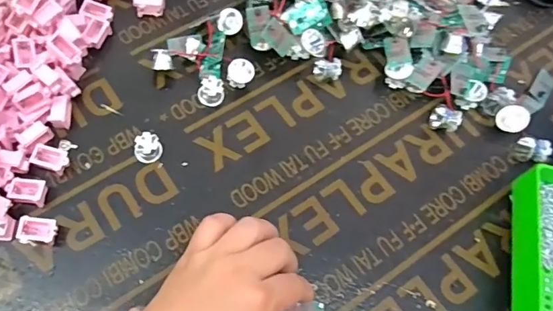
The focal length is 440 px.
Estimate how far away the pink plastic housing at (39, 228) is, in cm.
34.4
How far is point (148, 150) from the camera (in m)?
0.362
